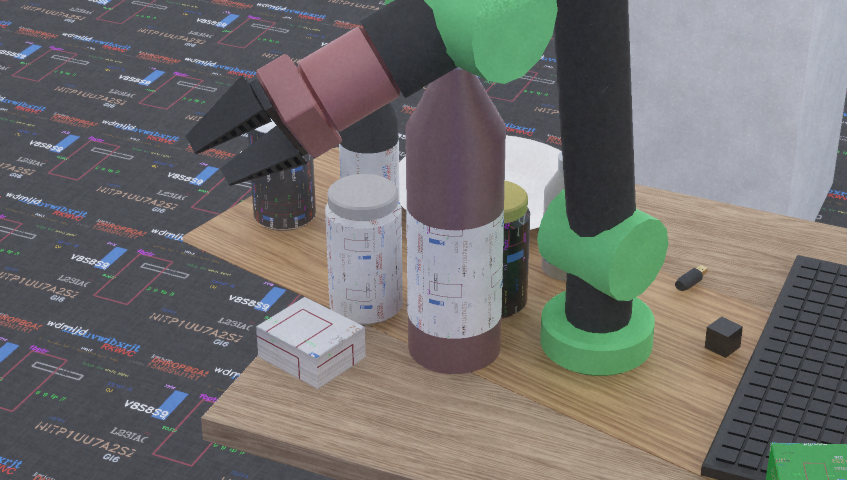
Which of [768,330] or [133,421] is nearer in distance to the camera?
[768,330]

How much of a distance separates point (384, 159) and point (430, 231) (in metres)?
0.219

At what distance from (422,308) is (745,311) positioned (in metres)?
0.332

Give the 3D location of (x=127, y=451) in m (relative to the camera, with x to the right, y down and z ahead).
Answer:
(-0.489, 0.349, 2.711)

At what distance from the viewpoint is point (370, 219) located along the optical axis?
1.511 meters

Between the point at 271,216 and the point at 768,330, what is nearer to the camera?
the point at 768,330

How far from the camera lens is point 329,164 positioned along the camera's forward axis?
184.3cm

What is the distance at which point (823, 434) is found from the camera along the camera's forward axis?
140.6 cm

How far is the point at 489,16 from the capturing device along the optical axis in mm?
1066

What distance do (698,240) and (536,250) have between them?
17.0 cm

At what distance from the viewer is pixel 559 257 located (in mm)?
1478

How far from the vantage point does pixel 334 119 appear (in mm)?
1099

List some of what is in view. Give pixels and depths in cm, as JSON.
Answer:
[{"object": "box", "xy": [311, 342], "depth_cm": 149.1}, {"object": "block", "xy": [723, 337], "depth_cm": 151.9}]

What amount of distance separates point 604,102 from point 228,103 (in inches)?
15.99

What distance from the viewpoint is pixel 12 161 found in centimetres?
354.7

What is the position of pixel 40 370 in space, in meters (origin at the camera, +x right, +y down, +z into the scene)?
(-0.678, 0.231, 2.903)

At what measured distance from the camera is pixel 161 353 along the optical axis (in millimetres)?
2945

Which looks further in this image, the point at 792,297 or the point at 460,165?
the point at 792,297
